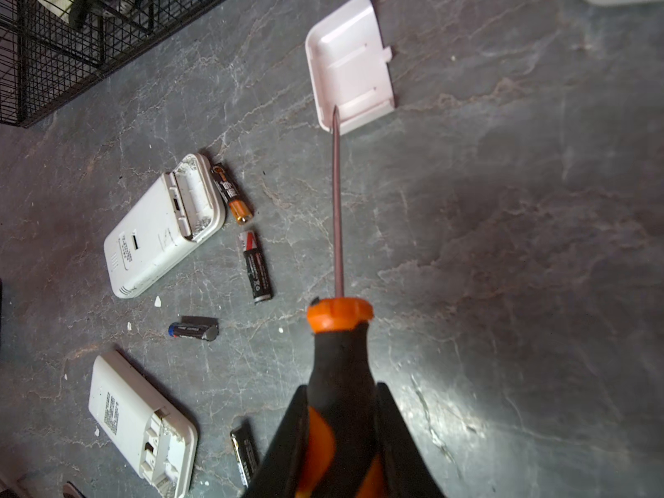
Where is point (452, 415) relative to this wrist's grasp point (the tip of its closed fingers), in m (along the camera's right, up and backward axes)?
(0.052, -0.020, -0.028)

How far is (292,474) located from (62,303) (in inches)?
15.19

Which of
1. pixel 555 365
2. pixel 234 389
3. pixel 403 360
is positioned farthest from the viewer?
pixel 234 389

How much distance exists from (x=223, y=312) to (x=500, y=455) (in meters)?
0.17

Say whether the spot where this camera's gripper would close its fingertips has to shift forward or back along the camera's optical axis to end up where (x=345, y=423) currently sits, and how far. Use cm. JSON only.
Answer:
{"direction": "back", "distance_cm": 2.8}

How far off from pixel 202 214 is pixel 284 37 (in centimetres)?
11.6

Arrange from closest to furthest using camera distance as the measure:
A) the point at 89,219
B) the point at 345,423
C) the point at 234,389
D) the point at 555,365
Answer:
the point at 345,423
the point at 555,365
the point at 234,389
the point at 89,219

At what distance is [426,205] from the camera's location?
128 mm

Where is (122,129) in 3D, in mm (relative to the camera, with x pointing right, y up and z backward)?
(-191, 103, -257)

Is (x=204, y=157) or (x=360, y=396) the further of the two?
(x=204, y=157)

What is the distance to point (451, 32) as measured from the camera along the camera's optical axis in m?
0.12

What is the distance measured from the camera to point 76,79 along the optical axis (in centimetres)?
29.6

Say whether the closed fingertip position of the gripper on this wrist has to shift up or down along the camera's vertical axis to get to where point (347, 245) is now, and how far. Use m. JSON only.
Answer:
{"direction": "up", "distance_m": 0.050}

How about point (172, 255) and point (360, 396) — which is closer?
point (360, 396)

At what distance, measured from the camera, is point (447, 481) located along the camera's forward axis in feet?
0.41

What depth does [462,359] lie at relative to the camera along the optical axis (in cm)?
12.1

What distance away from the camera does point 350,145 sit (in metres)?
0.15

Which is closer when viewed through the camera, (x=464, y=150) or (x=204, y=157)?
(x=464, y=150)

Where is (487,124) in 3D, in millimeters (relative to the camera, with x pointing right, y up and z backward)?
(66, 49, -116)

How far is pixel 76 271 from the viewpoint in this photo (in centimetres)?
30.0

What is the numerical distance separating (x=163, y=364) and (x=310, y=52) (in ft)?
0.77

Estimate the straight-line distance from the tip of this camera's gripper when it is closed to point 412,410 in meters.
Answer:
0.06

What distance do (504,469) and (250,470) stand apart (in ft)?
0.46

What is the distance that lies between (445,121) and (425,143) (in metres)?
0.01

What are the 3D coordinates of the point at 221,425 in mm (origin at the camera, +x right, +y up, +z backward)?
(-74, -112, -194)

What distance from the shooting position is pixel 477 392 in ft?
0.39

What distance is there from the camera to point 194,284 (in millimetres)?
207
